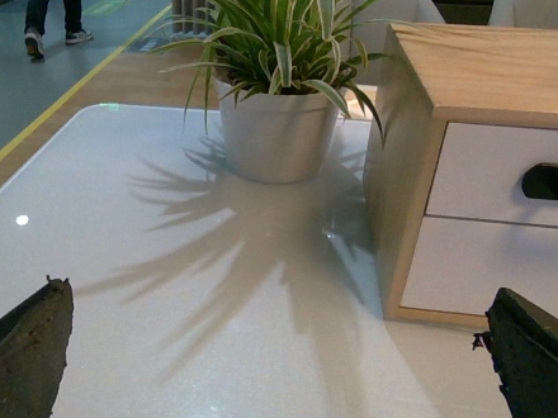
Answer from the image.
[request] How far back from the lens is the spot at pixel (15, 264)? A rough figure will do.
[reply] Roughly 53cm.
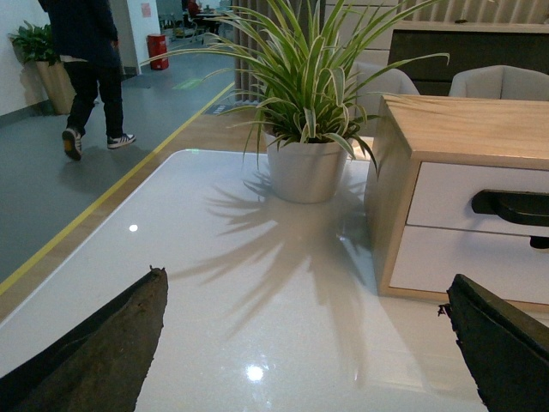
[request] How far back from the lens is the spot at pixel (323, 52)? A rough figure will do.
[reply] Roughly 53cm.
